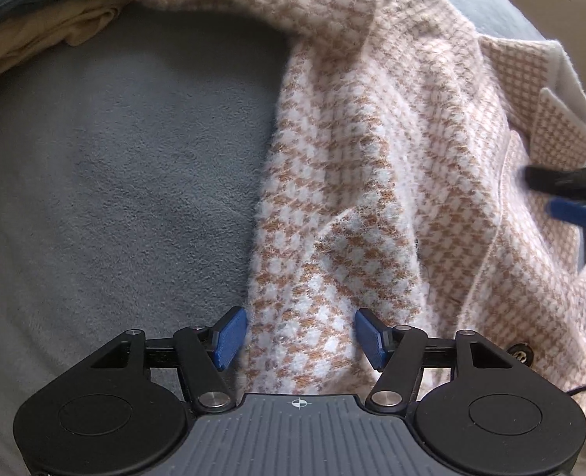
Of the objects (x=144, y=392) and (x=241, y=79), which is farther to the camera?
(x=241, y=79)

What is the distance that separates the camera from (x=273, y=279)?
0.17 metres

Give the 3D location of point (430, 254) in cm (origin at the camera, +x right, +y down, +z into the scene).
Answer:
(9.7, 1.1, 19.2)

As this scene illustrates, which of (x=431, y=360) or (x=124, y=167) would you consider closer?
(x=431, y=360)

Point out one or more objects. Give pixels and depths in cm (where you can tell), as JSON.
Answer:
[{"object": "tan garment", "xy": [46, 33]}, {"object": "houndstooth coat", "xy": [381, 177], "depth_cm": 15.4}, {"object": "grey fleece blanket", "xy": [124, 177], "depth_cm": 15.4}, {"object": "dark button", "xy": [522, 351]}]

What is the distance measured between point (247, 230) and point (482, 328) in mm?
194

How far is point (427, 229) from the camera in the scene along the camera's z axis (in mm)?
190

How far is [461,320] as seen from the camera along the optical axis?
0.19 metres

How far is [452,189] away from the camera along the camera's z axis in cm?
18.0

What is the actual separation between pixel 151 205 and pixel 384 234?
0.433 ft

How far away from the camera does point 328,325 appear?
0.14 m

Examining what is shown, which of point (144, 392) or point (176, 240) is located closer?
point (144, 392)

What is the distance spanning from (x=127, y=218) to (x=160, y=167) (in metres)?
0.04

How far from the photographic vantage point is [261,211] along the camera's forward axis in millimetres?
171

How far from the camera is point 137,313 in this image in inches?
5.91

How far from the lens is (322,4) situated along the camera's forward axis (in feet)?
0.51

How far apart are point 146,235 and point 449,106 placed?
22.8 cm

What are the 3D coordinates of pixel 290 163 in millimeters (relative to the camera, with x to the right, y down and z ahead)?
(-2, -45, 173)
